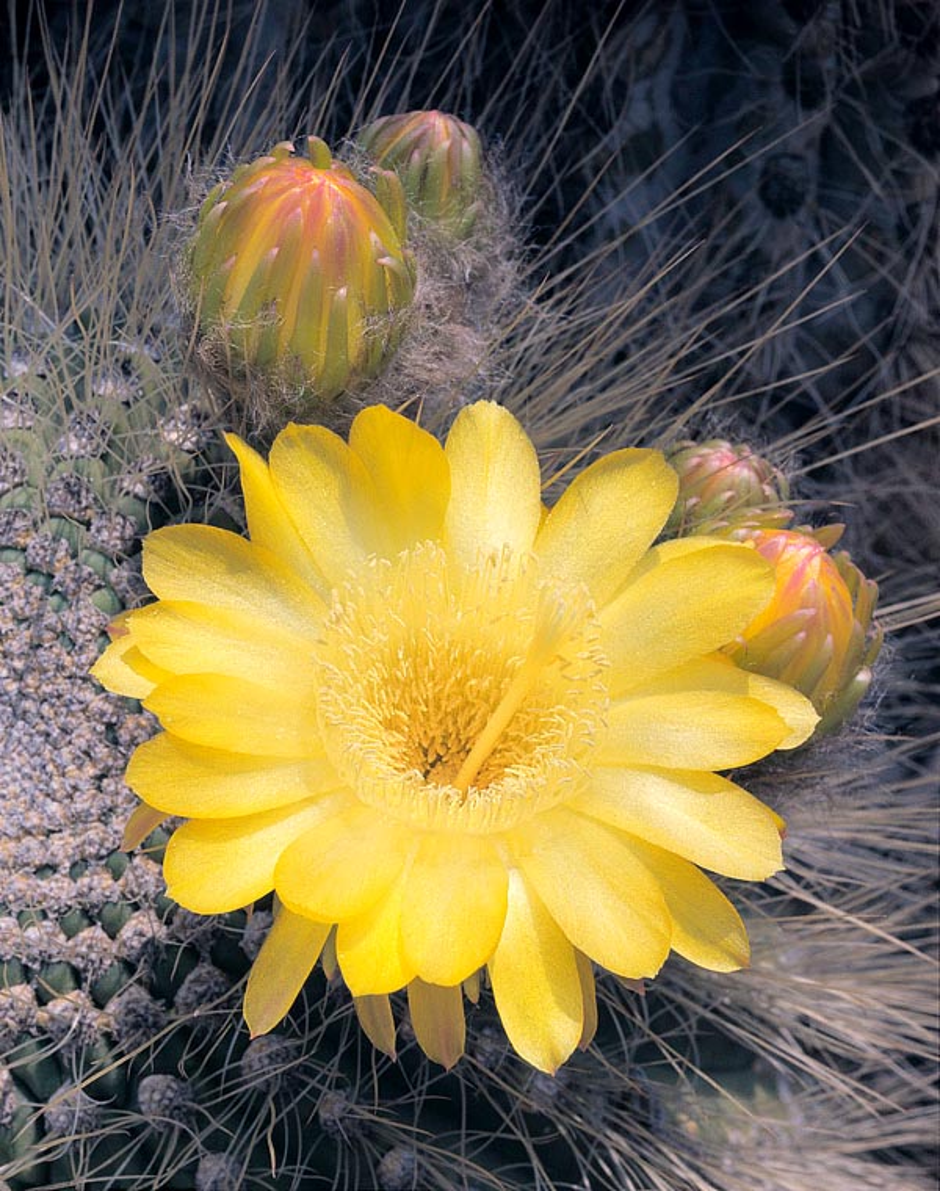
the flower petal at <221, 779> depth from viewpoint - 8.2 in.
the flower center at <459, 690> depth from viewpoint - 9.2 in.
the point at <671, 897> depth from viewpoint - 8.2 in.
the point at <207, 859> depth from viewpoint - 8.0 in.
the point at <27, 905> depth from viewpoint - 9.0 in.
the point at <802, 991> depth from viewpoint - 11.2 in.
